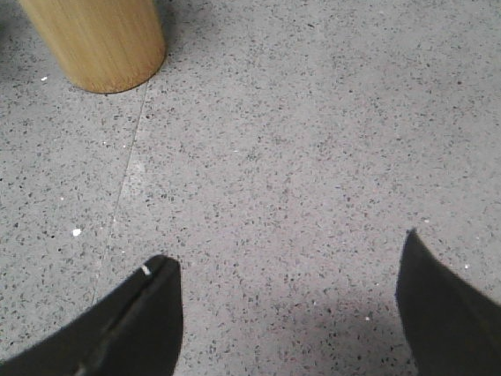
How far must you still advance to be level with the bamboo cylinder, in cm? Number only.
Answer: 18.0
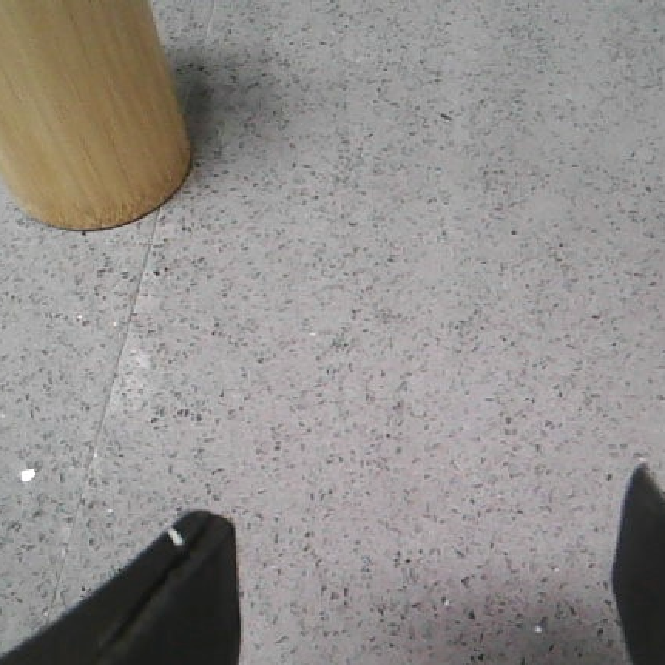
How far must you still advance to be level with the bamboo cylinder, in cm? Number only.
Answer: 17.8
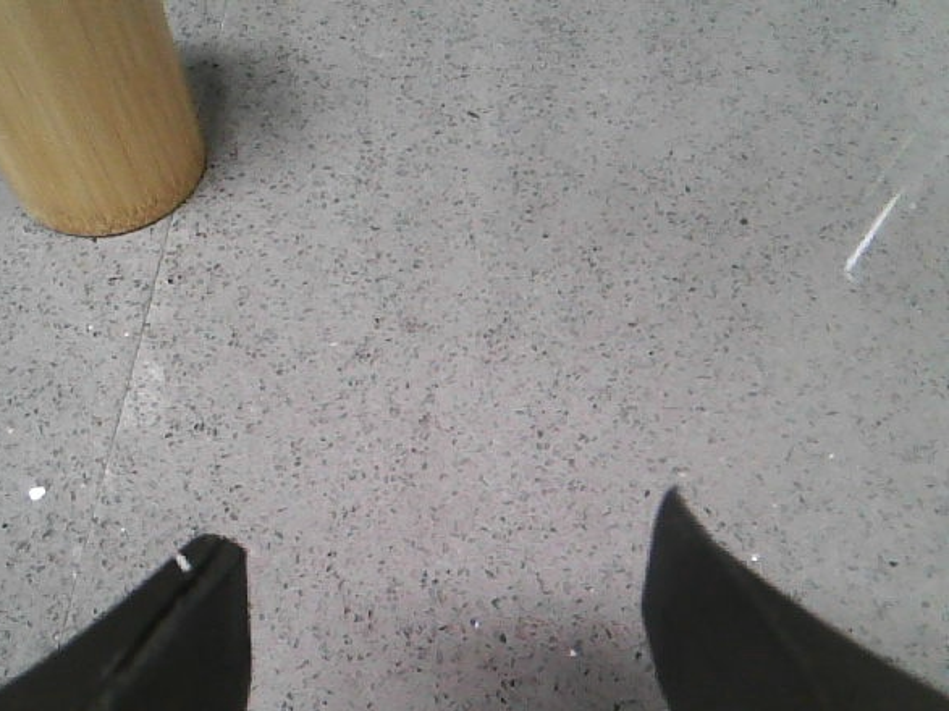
How far must you still advance to be level with the bamboo cylinder, in cm? Number only.
Answer: 17.9
